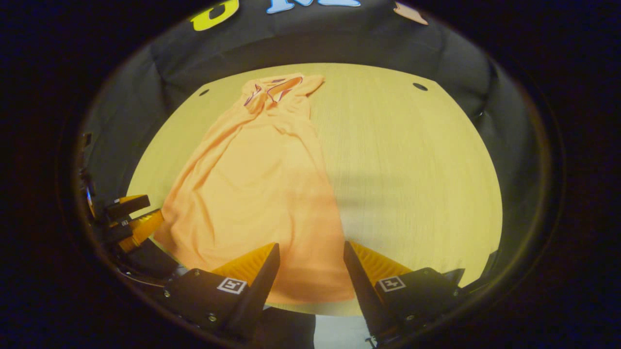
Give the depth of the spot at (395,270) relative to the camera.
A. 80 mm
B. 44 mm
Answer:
A.
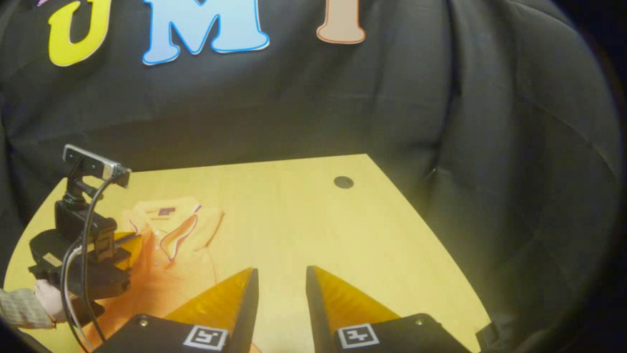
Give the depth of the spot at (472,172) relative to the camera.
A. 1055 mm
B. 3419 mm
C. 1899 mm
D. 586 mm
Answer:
D.
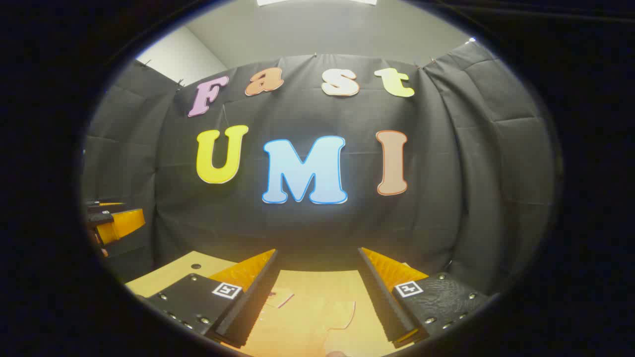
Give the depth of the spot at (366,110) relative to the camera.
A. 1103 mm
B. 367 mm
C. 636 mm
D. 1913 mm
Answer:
C.
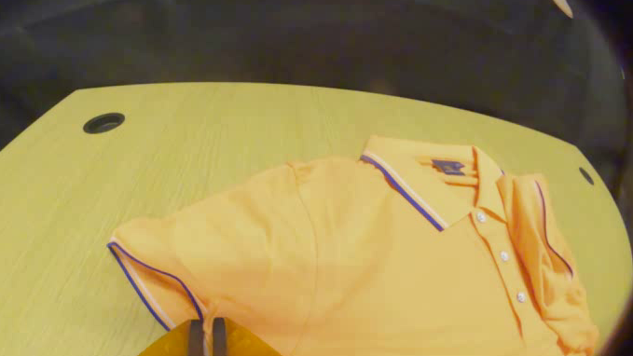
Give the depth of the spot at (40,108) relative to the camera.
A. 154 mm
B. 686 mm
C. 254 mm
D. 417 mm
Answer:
D.
